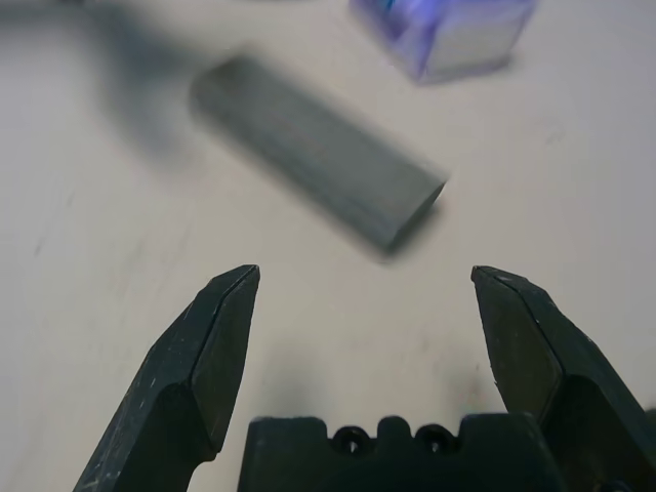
<question>Is the point at column 320, row 293 set back farther from the camera than the point at column 508, row 122? Return JSON.</question>
<answer>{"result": false}</answer>
<question>For this image, determine the depth of the point at column 109, row 402. Answer in cm. Return JSON.</question>
<answer>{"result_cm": 15.2}</answer>
<question>Give the 3D distance separating the point at column 109, row 402 and the point at column 100, row 168. Answer in cm. Return JSON.</question>
<answer>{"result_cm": 12.3}</answer>
<question>Tell me the distance from the camera to the point at column 100, row 168. Answer in cm. Return JSON.</question>
<answer>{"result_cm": 21.2}</answer>
<question>Camera-to-point at column 306, row 157 range, in cm? Return JSON.</question>
<answer>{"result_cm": 21.4}</answer>
<question>the point at column 596, row 186 or the point at column 610, row 79 nearer to camera
Return JSON.</question>
<answer>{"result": "point at column 596, row 186"}</answer>
